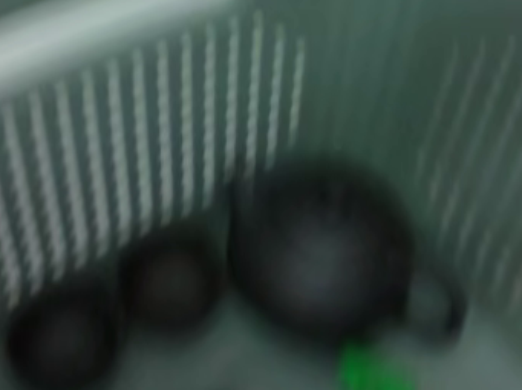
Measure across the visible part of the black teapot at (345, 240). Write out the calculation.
Physical span ≈ 7.5 cm
Edge pixels: (342, 161), (349, 340)
Span in pixels = √((349 - 342)² + (340 - 161)²) = 179 px
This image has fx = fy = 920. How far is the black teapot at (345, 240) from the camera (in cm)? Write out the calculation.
Depth = focal length × physical span / span in pixels = 920 × 7.5 / 179 = 38.5 cm
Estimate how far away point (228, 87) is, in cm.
38.3
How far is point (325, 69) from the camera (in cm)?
39.4
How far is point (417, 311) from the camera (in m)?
0.41
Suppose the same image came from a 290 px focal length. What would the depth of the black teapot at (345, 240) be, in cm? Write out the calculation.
Depth = focal length × physical span / span in pixels = 290 × 7.5 / 179 = 12.2 cm
